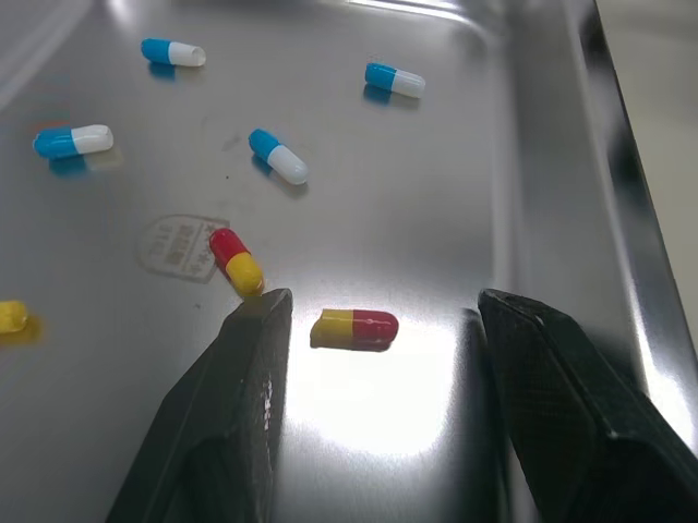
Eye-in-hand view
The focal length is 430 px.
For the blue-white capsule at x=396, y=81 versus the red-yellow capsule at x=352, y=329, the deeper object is the blue-white capsule.
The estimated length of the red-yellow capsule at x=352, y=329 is twenty millimetres.
